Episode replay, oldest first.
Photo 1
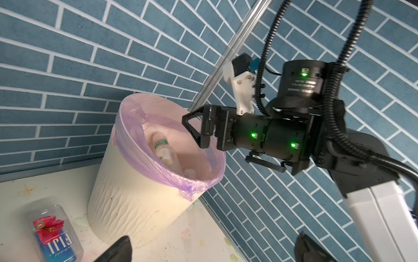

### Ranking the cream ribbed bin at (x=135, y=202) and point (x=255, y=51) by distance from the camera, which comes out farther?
Point (x=255, y=51).

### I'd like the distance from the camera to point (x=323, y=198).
20.9 inches.

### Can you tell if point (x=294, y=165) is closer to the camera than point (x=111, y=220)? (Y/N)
Y.

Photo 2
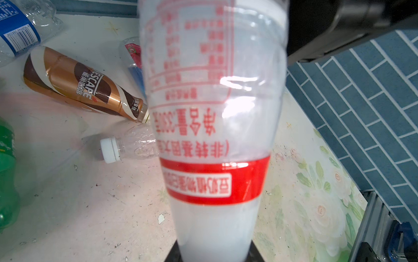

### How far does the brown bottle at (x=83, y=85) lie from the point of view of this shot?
9.3 inches.

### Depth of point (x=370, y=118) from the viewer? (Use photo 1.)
18.5 inches.

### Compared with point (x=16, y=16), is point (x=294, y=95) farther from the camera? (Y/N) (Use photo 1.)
N.

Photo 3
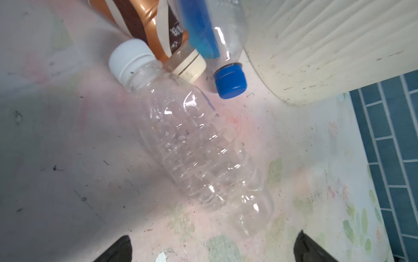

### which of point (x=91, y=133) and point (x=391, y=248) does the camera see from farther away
Point (x=391, y=248).

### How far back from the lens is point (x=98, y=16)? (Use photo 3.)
6.1 inches.

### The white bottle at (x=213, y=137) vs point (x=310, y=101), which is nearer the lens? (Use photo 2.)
The white bottle at (x=213, y=137).

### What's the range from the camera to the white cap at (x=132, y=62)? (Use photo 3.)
4.7 inches.

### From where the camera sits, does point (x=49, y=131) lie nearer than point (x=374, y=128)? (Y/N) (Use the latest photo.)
Y.

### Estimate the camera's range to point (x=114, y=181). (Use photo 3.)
5.1 inches.

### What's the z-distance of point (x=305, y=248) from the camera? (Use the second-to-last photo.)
12.8 inches.

